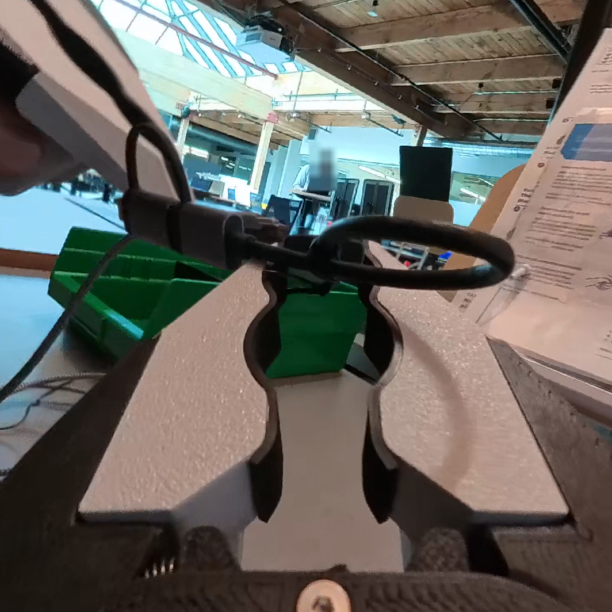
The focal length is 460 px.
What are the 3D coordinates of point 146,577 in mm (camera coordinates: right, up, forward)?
(-20, -33, 60)

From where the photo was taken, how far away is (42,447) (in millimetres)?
74

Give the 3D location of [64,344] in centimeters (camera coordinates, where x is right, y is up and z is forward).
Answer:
(-22.7, -3.5, 44.8)

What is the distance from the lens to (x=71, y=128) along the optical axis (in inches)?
5.88

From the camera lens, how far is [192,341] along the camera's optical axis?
0.09 m

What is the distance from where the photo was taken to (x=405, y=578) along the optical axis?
5.4 centimetres

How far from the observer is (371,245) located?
4.83 inches

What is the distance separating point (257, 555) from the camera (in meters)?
0.25

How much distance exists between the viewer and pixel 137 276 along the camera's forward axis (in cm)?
55.9

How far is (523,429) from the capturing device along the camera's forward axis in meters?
0.07

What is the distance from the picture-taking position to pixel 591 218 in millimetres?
412
